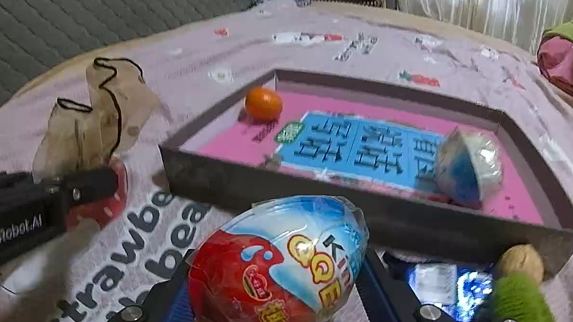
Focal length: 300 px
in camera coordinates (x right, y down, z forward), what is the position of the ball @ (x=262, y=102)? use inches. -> (-0.8, -2.9, 11.1)
